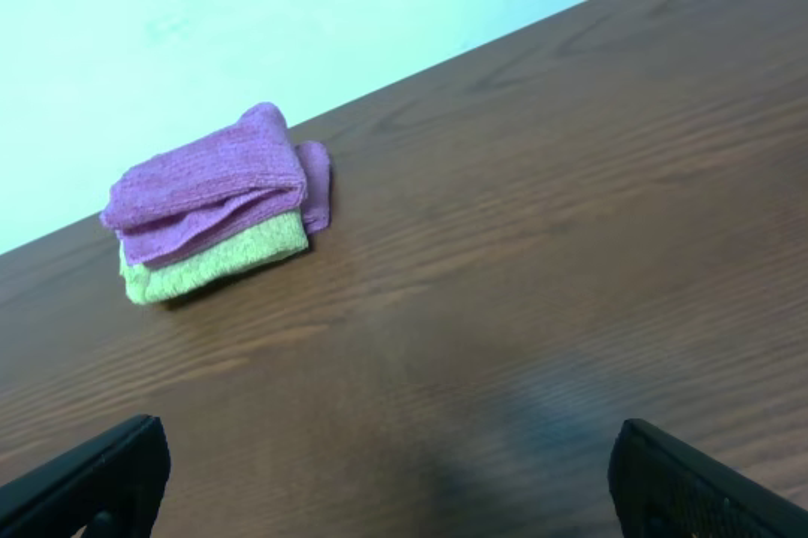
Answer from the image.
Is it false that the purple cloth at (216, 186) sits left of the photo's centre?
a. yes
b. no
b

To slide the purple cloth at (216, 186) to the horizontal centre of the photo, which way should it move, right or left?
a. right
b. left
a

